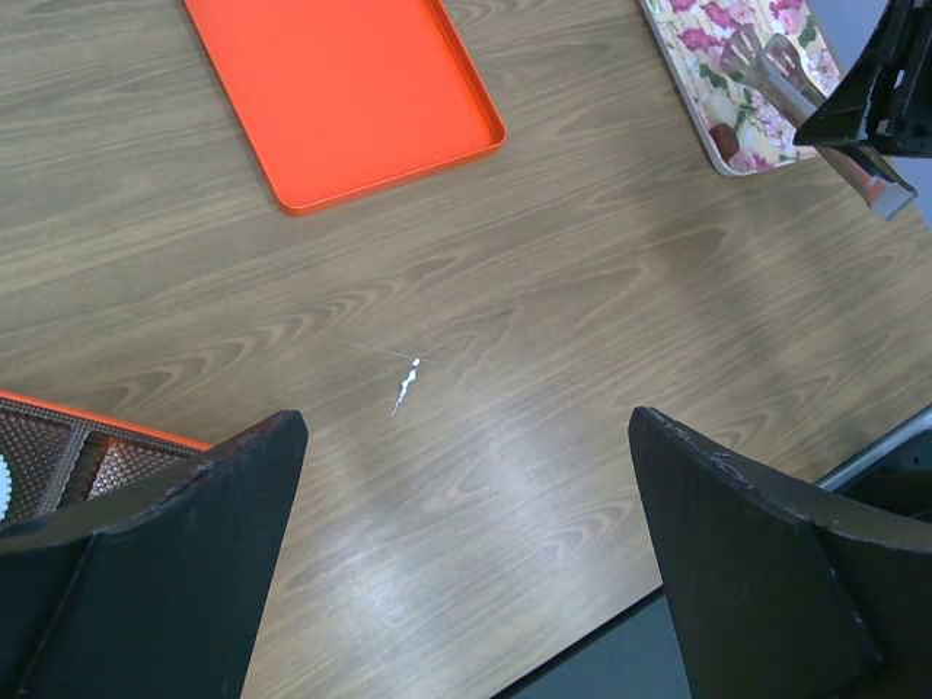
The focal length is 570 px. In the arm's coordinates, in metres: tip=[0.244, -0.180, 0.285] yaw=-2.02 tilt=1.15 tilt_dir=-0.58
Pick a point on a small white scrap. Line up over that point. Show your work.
Small white scrap: pixel (412, 374)
Spot straight below the gripper: (361, 469)
Gap right in the image ≈ 0.035 m
Gap up in the image ≈ 0.071 m
Image right, in the arm's axes = (cos(yaw), sin(yaw)) = (cos(-2.02), sin(-2.02)) = (-0.434, -0.901)
Image up, in the arm's axes = (-sin(yaw), cos(yaw)) = (0.901, -0.434)
Move = gap right · image right + gap up · image up = 0.035 · (-0.434, -0.901) + 0.071 · (0.901, -0.434) = (0.049, -0.062) m
Goal = tip + move = (0.244, -0.180) + (0.049, -0.062) = (0.293, -0.242) m
Distance to move = √(0.049² + (-0.062)²) = 0.079 m
Lined up before the move (within 0.02 m)? 0.079 ≥ 0.02, so no
